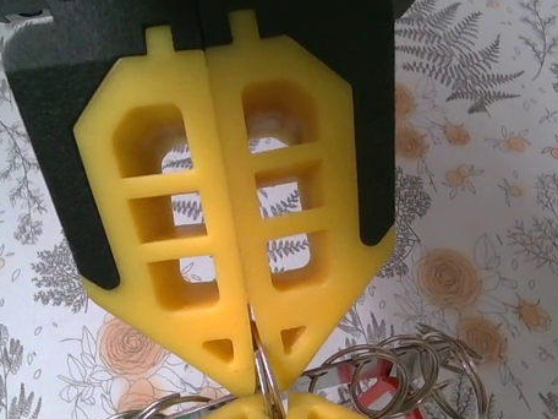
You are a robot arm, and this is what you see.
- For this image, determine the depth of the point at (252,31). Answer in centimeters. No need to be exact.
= 7
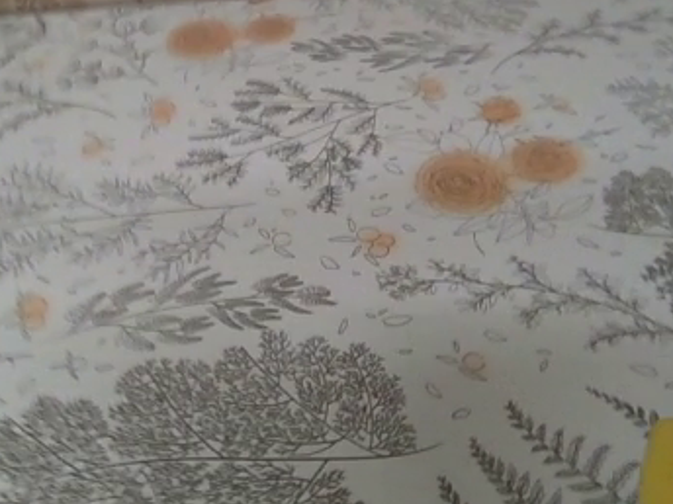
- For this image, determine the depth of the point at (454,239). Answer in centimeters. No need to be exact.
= 33
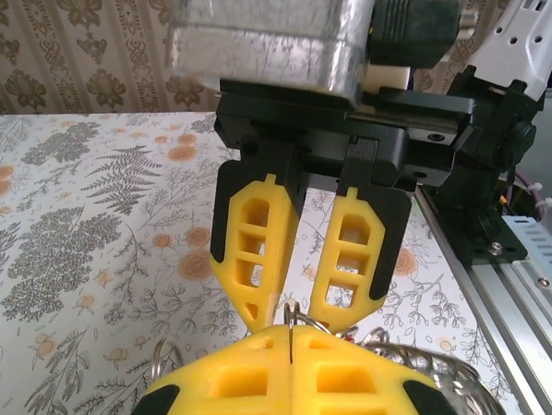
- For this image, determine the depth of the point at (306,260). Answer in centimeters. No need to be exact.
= 37
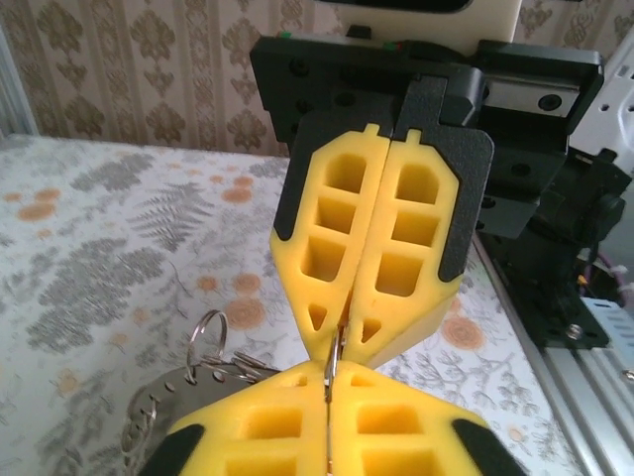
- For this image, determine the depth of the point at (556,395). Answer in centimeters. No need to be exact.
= 31
